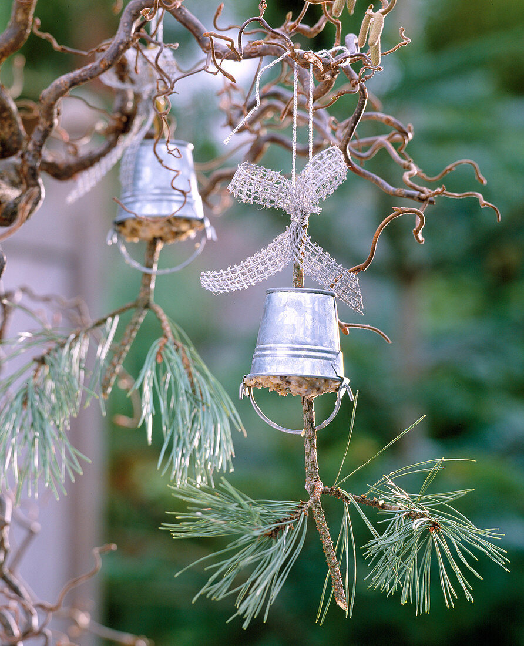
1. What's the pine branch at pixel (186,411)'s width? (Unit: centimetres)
6.7 centimetres.
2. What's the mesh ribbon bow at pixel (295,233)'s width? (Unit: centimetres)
9.4 centimetres.
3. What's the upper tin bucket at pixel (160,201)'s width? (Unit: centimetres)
6.2 centimetres.
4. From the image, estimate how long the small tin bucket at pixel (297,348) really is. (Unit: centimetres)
8.6 centimetres.
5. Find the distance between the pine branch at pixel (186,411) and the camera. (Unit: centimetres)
75.9 centimetres.
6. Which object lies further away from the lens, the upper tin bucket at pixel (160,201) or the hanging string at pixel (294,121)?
The upper tin bucket.
